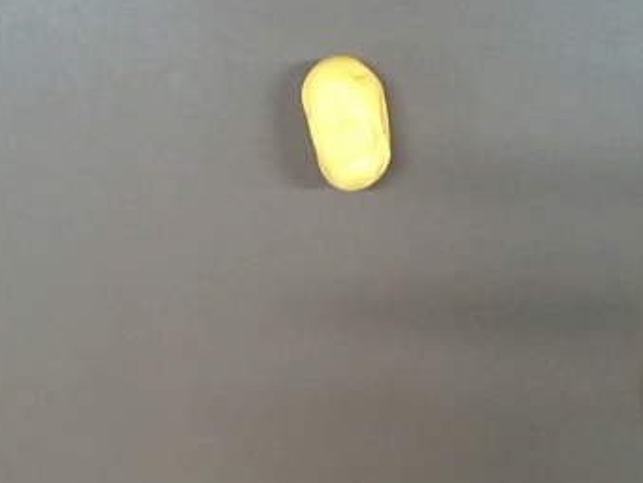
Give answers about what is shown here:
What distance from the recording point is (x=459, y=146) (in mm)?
569

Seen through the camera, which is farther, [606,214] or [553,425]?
[553,425]

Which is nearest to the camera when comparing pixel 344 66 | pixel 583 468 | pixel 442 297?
pixel 344 66

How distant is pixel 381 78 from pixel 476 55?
0.069 metres

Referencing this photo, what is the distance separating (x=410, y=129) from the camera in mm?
565

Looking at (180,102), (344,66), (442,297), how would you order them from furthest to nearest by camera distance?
(442,297)
(180,102)
(344,66)

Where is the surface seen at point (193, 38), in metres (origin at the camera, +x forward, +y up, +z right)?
(0.545, 0.148, -0.095)

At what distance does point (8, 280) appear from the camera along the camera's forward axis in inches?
22.83

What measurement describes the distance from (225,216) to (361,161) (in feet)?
0.404

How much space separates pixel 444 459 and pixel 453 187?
235 mm

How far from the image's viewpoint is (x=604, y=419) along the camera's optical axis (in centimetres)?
62.5

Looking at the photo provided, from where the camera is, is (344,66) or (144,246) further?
(144,246)

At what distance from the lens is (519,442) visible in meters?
0.627

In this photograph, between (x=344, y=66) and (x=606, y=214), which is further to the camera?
(x=606, y=214)

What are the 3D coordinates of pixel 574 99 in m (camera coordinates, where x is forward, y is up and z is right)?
(0.565, 0.104, 0.185)

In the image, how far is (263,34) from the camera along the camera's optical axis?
546 millimetres

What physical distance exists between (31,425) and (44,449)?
1.01 inches

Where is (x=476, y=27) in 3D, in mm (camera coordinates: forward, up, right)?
(551, 153, 110)

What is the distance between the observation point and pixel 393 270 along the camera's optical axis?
589mm

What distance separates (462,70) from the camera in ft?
1.828

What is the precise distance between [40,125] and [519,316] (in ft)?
1.333

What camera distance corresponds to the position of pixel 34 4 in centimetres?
53.5

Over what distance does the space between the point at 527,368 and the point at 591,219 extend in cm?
13.0
